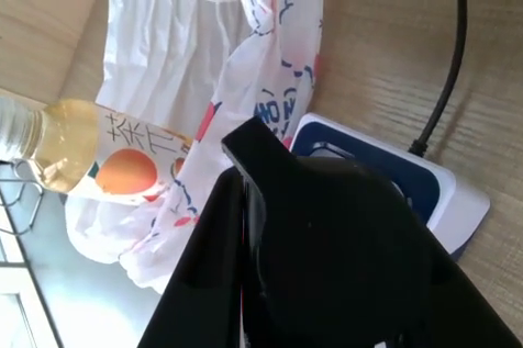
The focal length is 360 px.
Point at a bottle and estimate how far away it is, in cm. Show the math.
Pixel: (102, 157)
Edge pixels: (61, 192), (94, 103)
Apparent span = sqrt((94 - 61)^2 + (192 - 103)^2) = 95 px
Real span: about 6.7 cm
Depth = focal length * real span / apparent span = 360 * 6.7 / 95 = 25.4 cm
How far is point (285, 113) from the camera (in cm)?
25.3
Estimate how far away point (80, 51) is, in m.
0.639
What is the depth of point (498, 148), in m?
0.193
